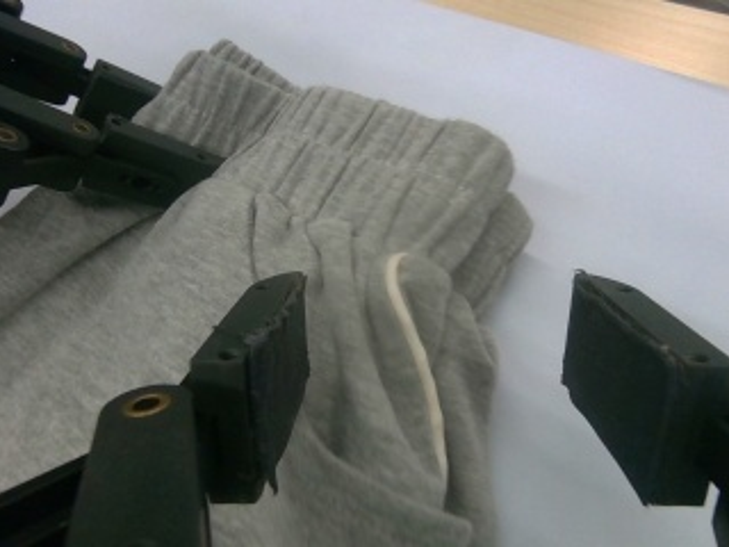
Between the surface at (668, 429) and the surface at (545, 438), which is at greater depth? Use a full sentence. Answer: Between the surface at (668, 429) and the surface at (545, 438), the more distant from the lens is the surface at (545, 438).
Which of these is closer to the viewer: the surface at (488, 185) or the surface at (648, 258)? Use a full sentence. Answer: Between the surface at (488, 185) and the surface at (648, 258), the one that comes first in depth is the surface at (488, 185).
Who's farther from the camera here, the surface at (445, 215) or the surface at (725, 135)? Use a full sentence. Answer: Depth comparison of the surface at (445, 215) and the surface at (725, 135): the farther is the surface at (725, 135).
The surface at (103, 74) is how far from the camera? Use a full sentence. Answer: Judging by eye, the surface at (103, 74) is 166 mm from the camera.
